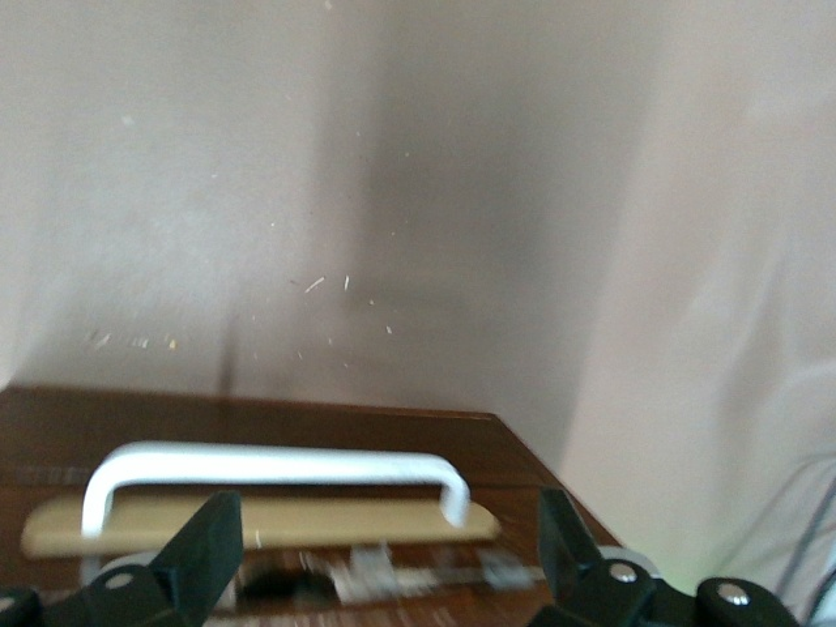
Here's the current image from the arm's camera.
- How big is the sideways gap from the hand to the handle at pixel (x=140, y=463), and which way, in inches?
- Left by 4.3 in.
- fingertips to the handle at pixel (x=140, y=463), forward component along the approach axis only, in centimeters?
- About 4.7 cm.
